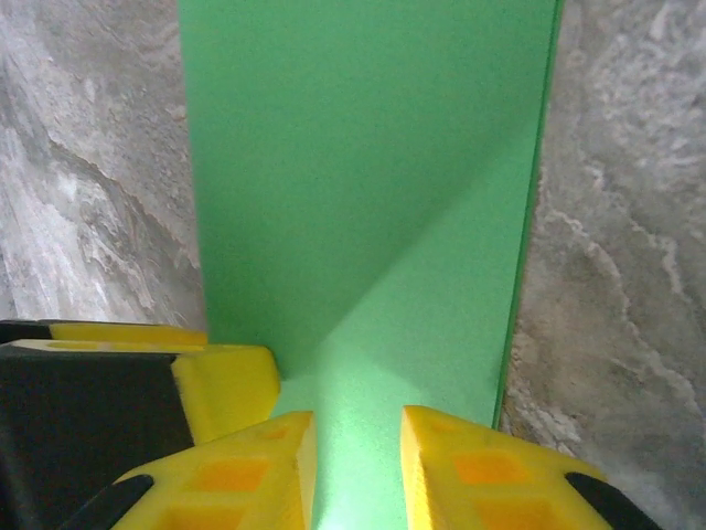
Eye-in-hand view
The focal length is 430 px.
Input: Depth reading at the point at (437, 22)?
Output: 3.0 inches.
Input: does the point at (392, 262) exceed 7 inches in distance from the camera
(yes/no)
Output: No.
Input: Would you say the point at (354, 285) or the point at (51, 298) is farther from the camera?
Output: The point at (51, 298).
Input: Measure how far the point at (392, 262) and the point at (51, 298) are from each other.
Output: 14.7 inches.
Input: Roughly how far is the point at (437, 22) from the point at (242, 84) in the actual scene?
Output: 2.4 inches.
Input: The point at (191, 370) — depth?
Output: 3.8 inches.
Input: Depth of the point at (242, 84) from the viewer?
Output: 4.6 inches.
Input: What's the camera's distance to the point at (275, 178)?
Output: 4.6 inches.
